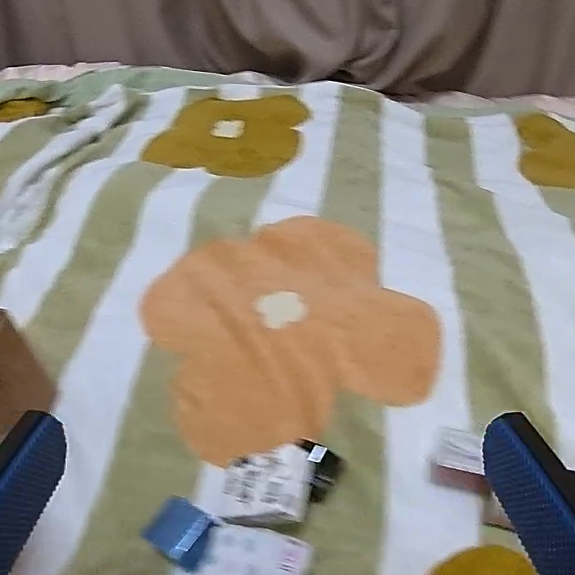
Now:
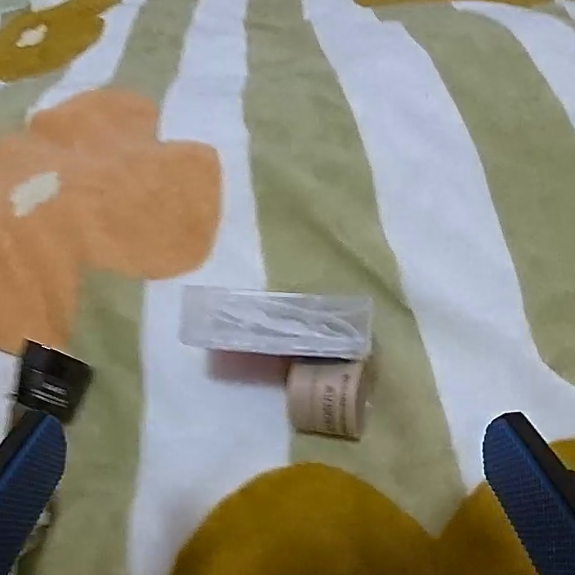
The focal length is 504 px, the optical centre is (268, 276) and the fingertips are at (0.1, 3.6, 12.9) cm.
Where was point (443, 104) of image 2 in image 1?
out of view
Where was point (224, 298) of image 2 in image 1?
[450, 433]
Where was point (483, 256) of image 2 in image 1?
out of view
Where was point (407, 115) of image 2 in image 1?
[571, 312]
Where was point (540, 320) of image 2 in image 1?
out of view
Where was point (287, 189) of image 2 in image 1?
[489, 357]
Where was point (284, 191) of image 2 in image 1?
[487, 358]
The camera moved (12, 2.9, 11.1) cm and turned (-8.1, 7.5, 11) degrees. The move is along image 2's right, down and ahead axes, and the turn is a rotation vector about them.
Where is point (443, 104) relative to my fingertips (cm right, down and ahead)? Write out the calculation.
In image 1: out of view, so can't triangulate
Depth by eye ~ 29.7 cm
Right of the camera ~ 11.3 cm
Down from the camera ~ -11.0 cm
Offset = (right, down, depth) - fingertips = (11.3, -11.0, 29.7) - (0.1, 3.6, 12.9) = (11.2, -14.6, 16.8) cm
If I closed now, would that point be between the fingertips? no
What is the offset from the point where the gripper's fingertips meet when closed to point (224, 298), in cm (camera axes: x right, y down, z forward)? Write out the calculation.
In image 1: (450, 433)
Lens distortion: too large to triangulate
Depth by eye ~ 21.7 cm
Right of the camera = (x - centre x) * depth / focal length = (224 - 268) * 21.7 / 504 = -1.9 cm
Down from the camera = (y - centre y) * depth / focal length = (298 - 276) * 21.7 / 504 = 0.9 cm
Offset = (right, down, depth) - fingertips = (-1.9, 0.9, 21.7) - (0.1, 3.6, 12.9) = (-2.0, -2.7, 8.8) cm
If I closed now, would that point be between the fingertips? no
